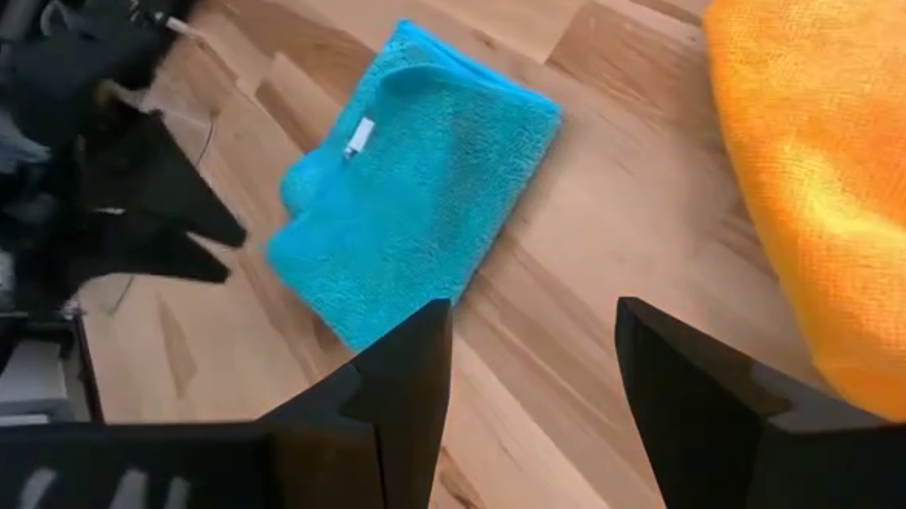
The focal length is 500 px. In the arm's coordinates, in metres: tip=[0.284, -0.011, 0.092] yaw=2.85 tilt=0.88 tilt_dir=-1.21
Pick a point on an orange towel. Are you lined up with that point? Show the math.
Orange towel: pixel (840, 31)
Where the gripper would land if it went straight down: (681, 348)
Error right in the image ≈ 0.068 m
Error up in the image ≈ 0.094 m
Image right, in the arm's axes = (cos(yaw), sin(yaw)) = (cos(2.85), sin(2.85)) = (-0.958, 0.287)
Image up, in the arm's axes = (-sin(yaw), cos(yaw)) = (-0.287, -0.958)
Move = error right × image right + error up × image up = 0.068 × (-0.958, 0.287) + 0.094 × (-0.287, -0.958) = (-0.092, -0.071) m
Target = tip + move = (0.284, -0.011) + (-0.092, -0.071) = (0.192, -0.082) m
Distance to move = √((-0.092)² + (-0.071)²) = 0.116 m
Lined up (within 0.02 m)? 0.116 ≥ 0.02, so no
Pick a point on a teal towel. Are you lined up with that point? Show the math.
Teal towel: pixel (399, 206)
Where the gripper would land if it went straight down: (681, 348)
Error right in the image ≈ -0.137 m
Error up in the image ≈ 0.081 m
Image right, in the arm's axes = (cos(yaw), sin(yaw)) = (cos(2.85), sin(2.85)) = (-0.958, 0.287)
Image up, in the arm's axes = (-sin(yaw), cos(yaw)) = (-0.287, -0.958)
Move = error right × image right + error up × image up = -0.137 × (-0.958, 0.287) + 0.081 × (-0.287, -0.958) = (0.108, -0.117) m
Target = tip + move = (0.284, -0.011) + (0.108, -0.117) = (0.392, -0.128) m
Distance to move = √(0.108² + (-0.117)²) = 0.159 m
Lined up (within 0.02 m)? 0.159 ≥ 0.02, so no
